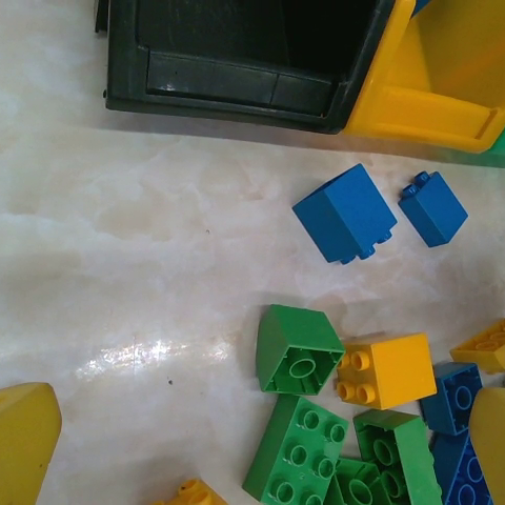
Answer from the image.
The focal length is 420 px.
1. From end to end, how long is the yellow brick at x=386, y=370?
5.0 cm.
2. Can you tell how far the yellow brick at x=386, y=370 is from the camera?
20.2 cm.
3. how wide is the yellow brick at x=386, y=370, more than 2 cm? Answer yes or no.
Yes.
